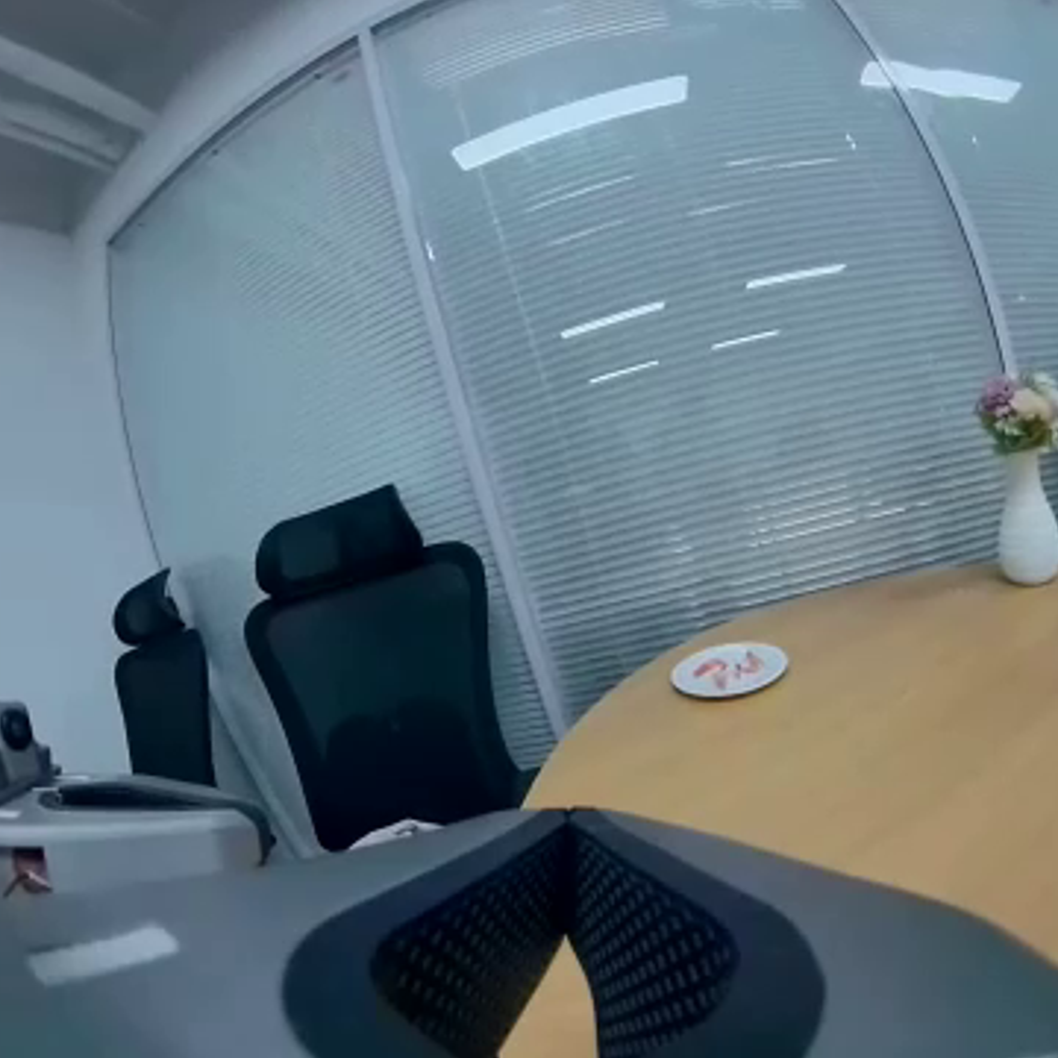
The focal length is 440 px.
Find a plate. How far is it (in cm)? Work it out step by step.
Position in the image: (733, 674)
Opposite edges: (671, 670), (783, 670)
Span in the image = 783 - 671 = 112 px
Physical span ≈ 15.0 cm
Distance = focal length · physical span / span in the image = 440 · 15.0 / 112 = 58.9 cm
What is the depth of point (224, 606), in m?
1.052
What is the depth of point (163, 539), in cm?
104.1
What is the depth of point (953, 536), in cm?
71.5
